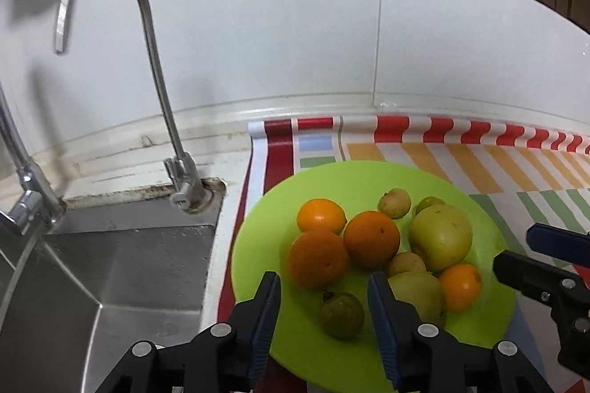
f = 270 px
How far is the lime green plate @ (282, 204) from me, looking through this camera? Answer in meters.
Roughly 0.233 meters from the viewpoint.
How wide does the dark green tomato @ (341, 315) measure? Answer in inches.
That'd be about 1.1 inches.
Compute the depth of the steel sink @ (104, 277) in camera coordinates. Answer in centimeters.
Estimated at 30.6 centimeters.
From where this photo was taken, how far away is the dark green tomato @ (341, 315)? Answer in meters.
Approximately 0.149 meters.
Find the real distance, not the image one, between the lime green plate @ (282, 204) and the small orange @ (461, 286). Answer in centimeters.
They're about 15.6 centimeters apart.
